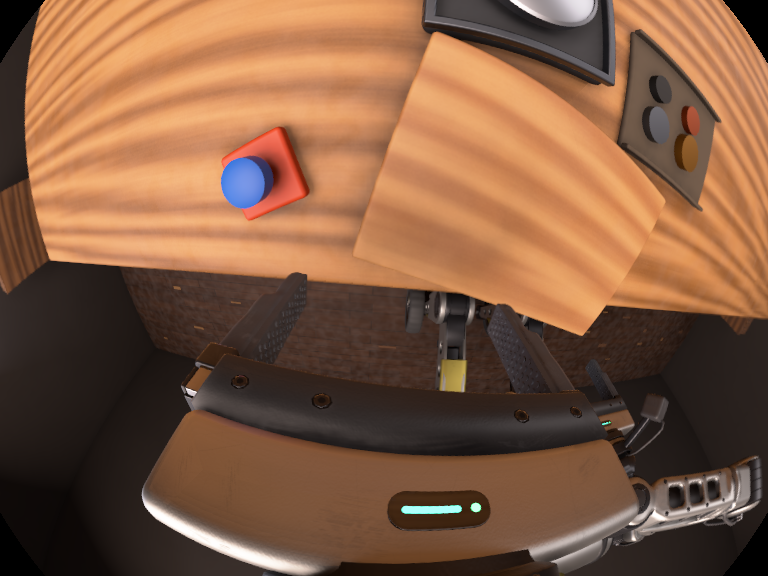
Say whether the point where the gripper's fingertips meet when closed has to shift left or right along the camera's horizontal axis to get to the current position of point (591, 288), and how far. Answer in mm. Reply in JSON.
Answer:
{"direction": "right", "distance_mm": 181}

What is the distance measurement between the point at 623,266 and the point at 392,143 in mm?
233

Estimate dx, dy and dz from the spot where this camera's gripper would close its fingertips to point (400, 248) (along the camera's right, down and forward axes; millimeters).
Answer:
(1, -37, 36)

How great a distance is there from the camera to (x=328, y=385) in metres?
0.061

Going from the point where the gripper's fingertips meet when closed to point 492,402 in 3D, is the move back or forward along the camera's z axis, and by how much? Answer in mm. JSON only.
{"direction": "back", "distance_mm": 90}

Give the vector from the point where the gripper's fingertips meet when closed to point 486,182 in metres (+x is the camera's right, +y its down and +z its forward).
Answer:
(0.057, -0.079, 0.007)

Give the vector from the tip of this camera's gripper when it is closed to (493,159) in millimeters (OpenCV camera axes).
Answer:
(60, -92, -2)

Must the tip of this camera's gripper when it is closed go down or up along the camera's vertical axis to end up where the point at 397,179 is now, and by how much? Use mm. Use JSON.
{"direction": "up", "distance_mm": 79}

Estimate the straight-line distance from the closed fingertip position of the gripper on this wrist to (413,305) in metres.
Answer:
0.837

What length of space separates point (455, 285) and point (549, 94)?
159 mm

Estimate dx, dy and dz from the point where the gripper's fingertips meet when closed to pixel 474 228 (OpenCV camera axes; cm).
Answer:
(5.2, -5.1, 2.5)

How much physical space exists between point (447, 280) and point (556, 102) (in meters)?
0.156

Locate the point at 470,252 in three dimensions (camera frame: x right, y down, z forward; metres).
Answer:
(0.063, -0.026, 0.187)

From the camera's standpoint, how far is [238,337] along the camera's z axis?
0.285ft

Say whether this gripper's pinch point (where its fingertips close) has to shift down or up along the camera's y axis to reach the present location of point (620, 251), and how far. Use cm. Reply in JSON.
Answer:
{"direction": "up", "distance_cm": 4.2}

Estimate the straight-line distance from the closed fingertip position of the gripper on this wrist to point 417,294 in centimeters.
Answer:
85.0

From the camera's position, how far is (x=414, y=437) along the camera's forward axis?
51 mm

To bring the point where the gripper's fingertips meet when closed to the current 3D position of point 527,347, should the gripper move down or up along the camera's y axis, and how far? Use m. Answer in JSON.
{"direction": "down", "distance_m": 0.018}

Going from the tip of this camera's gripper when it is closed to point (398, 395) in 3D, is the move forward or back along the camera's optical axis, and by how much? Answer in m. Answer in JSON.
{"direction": "back", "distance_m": 0.091}

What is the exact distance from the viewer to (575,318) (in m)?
0.215
